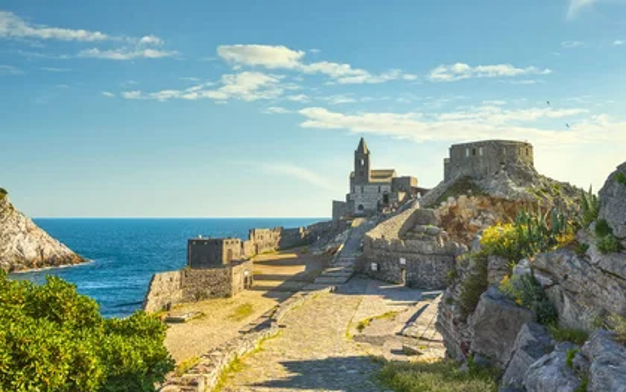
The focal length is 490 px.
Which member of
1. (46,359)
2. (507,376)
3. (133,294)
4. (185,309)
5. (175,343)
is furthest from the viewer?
(133,294)

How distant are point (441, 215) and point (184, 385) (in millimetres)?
40879

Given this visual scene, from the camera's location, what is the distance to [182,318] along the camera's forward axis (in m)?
28.7

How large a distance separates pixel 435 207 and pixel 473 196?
4079 mm

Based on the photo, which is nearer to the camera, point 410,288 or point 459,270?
point 459,270

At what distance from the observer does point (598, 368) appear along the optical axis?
6580 millimetres

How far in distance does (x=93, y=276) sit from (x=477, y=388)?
7074cm

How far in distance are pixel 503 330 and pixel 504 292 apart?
1.11 m

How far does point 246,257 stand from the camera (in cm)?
5325

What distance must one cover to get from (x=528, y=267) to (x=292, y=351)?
28.6 feet

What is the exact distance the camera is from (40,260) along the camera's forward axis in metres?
79.5

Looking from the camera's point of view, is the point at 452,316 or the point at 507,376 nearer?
the point at 507,376

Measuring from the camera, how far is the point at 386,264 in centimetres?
3485

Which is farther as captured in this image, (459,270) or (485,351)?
(459,270)

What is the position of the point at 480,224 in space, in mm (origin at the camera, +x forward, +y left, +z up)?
(47272, -16177, -2716)

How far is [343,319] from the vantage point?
23761 mm

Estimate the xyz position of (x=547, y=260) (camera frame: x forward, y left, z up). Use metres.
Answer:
(11.99, -5.74, -1.56)

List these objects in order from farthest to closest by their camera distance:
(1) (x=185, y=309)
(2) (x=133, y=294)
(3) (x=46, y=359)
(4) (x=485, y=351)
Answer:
(2) (x=133, y=294)
(1) (x=185, y=309)
(4) (x=485, y=351)
(3) (x=46, y=359)

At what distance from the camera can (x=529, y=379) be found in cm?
894

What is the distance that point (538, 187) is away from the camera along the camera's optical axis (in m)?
49.2

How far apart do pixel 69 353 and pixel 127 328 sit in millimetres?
2673

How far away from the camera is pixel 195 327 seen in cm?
2700

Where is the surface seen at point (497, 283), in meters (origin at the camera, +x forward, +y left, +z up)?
(14.18, -5.31, -2.53)
